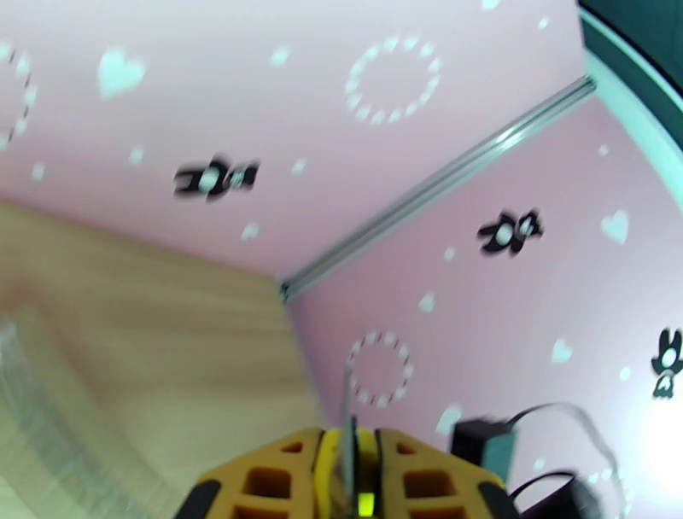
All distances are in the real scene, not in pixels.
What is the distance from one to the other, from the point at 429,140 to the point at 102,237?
0.642 meters

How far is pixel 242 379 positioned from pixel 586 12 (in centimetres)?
268.5

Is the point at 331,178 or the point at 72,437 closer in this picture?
the point at 72,437

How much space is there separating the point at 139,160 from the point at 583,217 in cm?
81.8

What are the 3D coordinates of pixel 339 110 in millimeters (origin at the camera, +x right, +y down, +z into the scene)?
(-11, -248, 539)

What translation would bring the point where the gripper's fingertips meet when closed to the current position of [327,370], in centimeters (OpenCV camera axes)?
(-4.8, 20.8, 76.7)

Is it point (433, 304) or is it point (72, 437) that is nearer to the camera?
point (72, 437)

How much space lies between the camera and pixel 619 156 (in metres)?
0.573

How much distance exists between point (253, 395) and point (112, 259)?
35.7cm

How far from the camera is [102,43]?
0.903 feet

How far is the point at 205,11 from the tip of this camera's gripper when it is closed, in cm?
44.5

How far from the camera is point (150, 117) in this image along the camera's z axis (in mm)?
405

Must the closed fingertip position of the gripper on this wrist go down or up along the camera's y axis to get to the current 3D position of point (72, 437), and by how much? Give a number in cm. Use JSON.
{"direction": "down", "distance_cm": 9.4}

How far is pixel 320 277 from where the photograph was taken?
3.032ft

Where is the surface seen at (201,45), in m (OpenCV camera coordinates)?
(-0.180, -0.272, 0.351)

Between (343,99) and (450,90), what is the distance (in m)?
0.205

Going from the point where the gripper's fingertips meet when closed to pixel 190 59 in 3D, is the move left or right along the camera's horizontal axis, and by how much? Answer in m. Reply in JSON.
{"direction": "left", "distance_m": 0.198}

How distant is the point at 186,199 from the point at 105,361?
0.306 m

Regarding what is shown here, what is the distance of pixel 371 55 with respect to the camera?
0.464 metres

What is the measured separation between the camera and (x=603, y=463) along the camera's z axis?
471 millimetres

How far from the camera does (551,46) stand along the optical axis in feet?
1.686

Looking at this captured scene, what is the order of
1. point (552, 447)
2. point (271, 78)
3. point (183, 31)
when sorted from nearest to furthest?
point (183, 31)
point (271, 78)
point (552, 447)

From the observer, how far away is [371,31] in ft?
1.392

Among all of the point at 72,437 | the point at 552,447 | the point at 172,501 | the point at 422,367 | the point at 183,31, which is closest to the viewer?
the point at 72,437

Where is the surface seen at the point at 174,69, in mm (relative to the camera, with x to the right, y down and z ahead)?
(-219, -249, 363)

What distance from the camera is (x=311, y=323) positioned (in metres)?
0.912

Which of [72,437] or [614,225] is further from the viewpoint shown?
[614,225]
